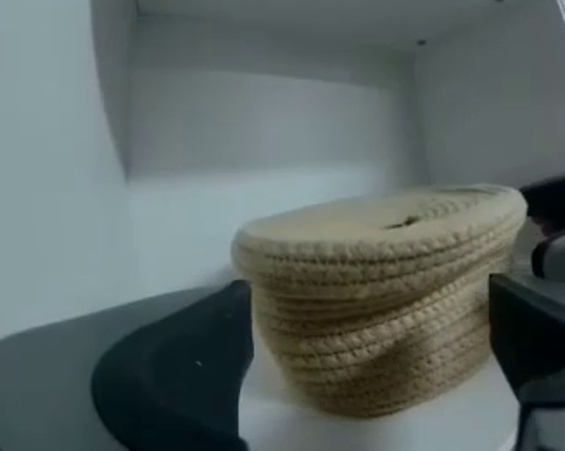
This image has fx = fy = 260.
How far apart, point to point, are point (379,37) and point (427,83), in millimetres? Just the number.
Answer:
109
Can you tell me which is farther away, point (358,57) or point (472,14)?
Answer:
point (358,57)
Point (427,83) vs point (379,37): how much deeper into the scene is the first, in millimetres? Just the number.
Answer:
42
